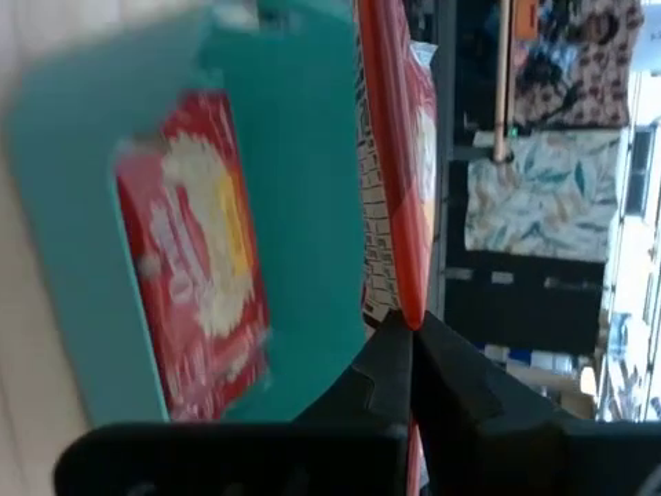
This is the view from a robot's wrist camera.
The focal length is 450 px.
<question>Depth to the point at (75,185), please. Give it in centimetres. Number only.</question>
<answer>18.4</answer>
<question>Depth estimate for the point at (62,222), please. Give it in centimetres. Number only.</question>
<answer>19.7</answer>
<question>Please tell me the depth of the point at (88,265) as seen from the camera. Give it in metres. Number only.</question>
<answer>0.196</answer>
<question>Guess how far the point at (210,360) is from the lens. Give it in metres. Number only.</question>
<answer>0.267</answer>
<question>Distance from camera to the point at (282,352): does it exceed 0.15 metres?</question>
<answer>Yes</answer>
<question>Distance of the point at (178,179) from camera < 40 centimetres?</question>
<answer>Yes</answer>
